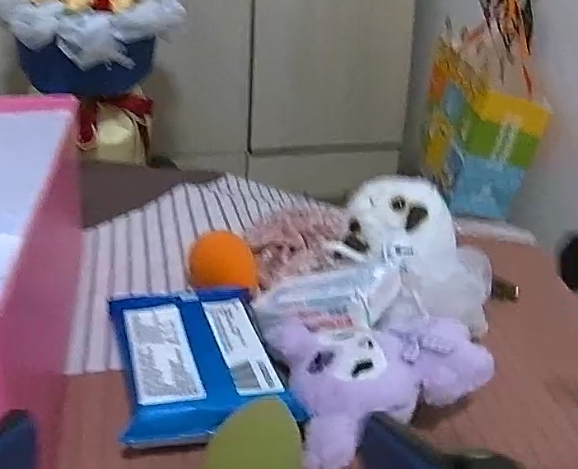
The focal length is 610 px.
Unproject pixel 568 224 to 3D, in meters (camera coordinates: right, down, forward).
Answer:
(0.403, -0.020, 0.818)

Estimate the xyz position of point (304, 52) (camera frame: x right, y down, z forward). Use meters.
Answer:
(0.035, -0.342, 1.124)

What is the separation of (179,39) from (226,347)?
84.4 cm

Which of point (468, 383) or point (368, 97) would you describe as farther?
point (368, 97)

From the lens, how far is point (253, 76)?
43.58 inches

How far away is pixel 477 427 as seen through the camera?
0.295 meters

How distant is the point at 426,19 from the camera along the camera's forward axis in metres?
1.181

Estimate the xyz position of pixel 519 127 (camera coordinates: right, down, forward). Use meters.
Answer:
(0.328, -0.152, 0.816)

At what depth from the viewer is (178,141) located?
3.638 feet

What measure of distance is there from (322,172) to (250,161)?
6.15 inches

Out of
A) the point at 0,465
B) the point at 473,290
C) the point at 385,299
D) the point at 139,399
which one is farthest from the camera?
the point at 473,290

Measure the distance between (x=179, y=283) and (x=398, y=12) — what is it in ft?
3.116

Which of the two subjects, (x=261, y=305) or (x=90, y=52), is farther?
(x=90, y=52)

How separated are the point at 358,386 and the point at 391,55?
1.036m

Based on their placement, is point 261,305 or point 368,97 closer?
point 261,305

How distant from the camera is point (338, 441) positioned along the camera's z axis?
0.802 feet

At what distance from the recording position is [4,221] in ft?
1.355

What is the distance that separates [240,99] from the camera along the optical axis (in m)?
1.119

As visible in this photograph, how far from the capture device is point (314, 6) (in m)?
1.095

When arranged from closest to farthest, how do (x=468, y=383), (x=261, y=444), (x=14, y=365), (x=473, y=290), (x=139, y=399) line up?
(x=14, y=365) < (x=261, y=444) < (x=139, y=399) < (x=468, y=383) < (x=473, y=290)

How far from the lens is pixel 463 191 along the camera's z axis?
883 millimetres

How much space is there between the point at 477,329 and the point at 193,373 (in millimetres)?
170

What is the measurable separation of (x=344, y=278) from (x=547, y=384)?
141mm
